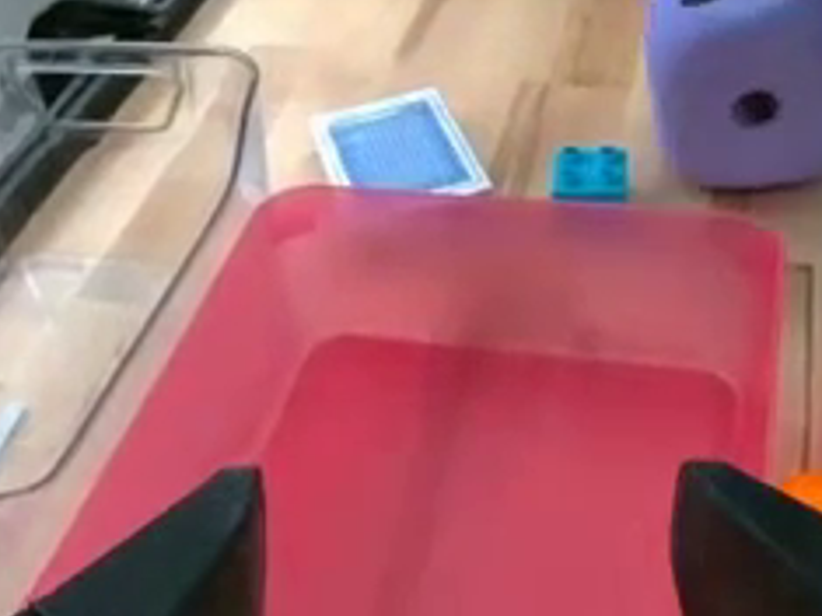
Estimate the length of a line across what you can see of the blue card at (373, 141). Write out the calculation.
Physical size ≈ 7.1 cm
Opposite edges: (316, 141), (466, 141)
Apparent size = 466 - 316 = 150 px
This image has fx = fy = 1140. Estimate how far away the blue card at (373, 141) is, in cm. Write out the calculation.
Depth = focal length * physical size / apparent size = 1140 * 7.1 / 150 = 54.0 cm
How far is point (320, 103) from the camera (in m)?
0.597
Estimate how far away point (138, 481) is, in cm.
34.4
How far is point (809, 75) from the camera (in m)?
0.456
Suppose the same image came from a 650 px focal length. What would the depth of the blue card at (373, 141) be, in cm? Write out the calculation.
Depth = focal length * physical size / apparent size = 650 * 7.1 / 150 = 30.8 cm
